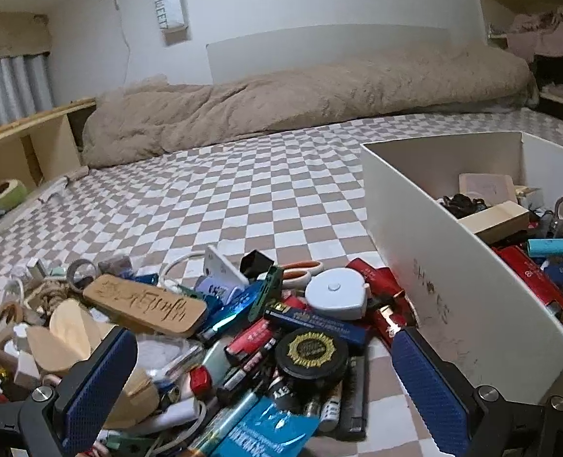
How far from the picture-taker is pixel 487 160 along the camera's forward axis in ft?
1.075

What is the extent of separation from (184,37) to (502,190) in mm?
1341

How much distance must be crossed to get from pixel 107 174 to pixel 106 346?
1024mm

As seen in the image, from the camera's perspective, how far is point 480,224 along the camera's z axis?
23.1cm

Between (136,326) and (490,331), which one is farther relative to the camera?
(136,326)

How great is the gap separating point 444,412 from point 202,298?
0.240 metres

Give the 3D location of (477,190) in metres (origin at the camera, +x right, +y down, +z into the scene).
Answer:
(0.230, -0.047, 0.298)

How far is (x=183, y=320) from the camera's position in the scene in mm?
235

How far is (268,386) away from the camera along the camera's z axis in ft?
0.603

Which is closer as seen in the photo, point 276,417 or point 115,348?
point 115,348

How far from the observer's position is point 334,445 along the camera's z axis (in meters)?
0.149

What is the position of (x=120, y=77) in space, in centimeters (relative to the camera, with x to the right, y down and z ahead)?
(-76.1, -74.2, 116.6)

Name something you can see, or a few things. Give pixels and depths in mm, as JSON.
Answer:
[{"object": "blue packet", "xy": [263, 448], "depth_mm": 124}, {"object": "white box", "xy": [458, 278], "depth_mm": 146}, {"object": "rolled beige duvet", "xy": [288, 112], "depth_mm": 977}, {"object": "wooden plaque", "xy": [146, 305], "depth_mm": 256}, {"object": "black round tin", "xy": [311, 351], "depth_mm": 185}, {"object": "checkered bed sheet", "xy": [239, 200], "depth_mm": 537}]

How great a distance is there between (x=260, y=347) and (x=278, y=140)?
79.5 cm

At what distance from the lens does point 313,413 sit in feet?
0.524

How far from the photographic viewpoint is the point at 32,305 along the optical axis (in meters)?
0.279

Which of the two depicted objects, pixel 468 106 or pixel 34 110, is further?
pixel 34 110

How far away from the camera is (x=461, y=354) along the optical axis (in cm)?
14.5
